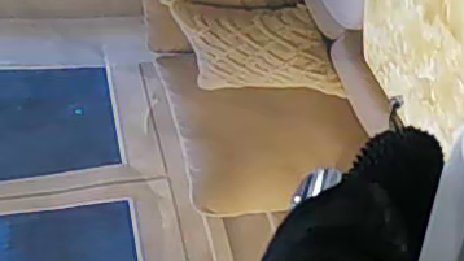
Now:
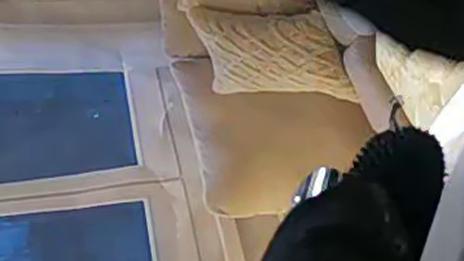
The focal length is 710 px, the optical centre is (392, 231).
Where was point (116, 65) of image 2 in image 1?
[97, 61]
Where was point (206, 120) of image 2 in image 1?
[191, 117]
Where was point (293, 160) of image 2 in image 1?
[282, 158]
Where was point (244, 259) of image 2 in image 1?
[233, 259]
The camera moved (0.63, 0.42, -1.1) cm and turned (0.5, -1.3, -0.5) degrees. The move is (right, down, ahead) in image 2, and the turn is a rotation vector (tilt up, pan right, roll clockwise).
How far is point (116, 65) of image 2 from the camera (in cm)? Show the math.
In image 1: (97, 61)
Lens distortion: small
Corrected for the turn = (97, 61) rotated by (-0.5, 1.3, 0.5) degrees = (118, 67)
Disparity in x = 118 - 116 = 2 px, too small to triangulate
Depth by eye: about 91.4 cm
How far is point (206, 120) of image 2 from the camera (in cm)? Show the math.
In image 1: (191, 117)
Lens distortion: small
Corrected for the turn = (191, 117) rotated by (-0.5, 1.3, 0.5) degrees = (210, 122)
Disparity in x = 210 - 206 = 4 px, too small to triangulate
Depth by eye: about 83.3 cm
